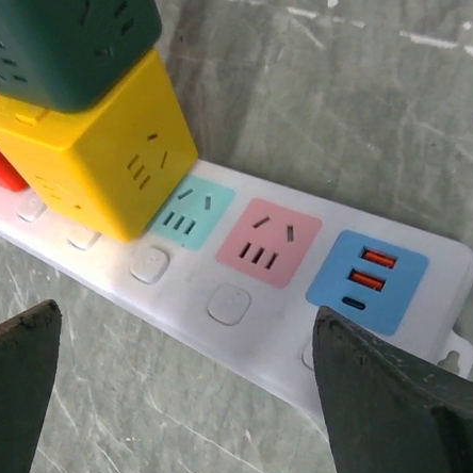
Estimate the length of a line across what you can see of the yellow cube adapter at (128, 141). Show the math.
True size ≈ 7.3 cm
Opposite edges: (28, 181), (185, 120)
Size in the image = √((185 − 28)² + (181 − 120)²) = 168 px
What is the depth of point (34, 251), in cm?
23.3
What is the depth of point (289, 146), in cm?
22.5
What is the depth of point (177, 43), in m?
0.260
